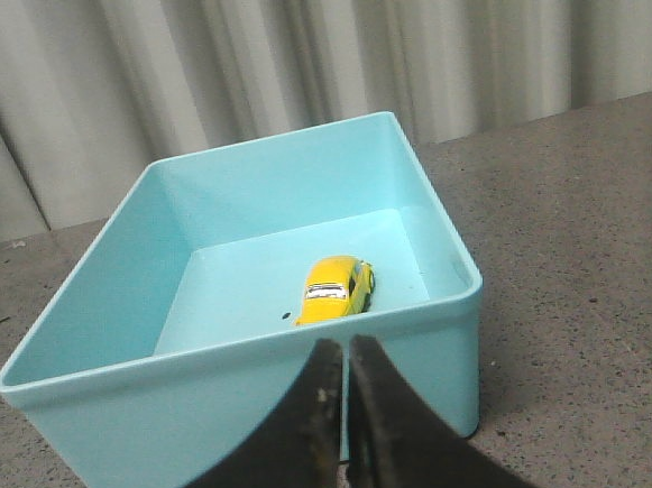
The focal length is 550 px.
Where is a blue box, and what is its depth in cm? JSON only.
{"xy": [164, 311], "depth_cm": 47.0}
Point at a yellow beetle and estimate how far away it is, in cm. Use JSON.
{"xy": [341, 281], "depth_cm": 40.1}
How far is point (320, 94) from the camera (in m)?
0.699
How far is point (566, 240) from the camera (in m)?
0.475
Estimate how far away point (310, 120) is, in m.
0.704
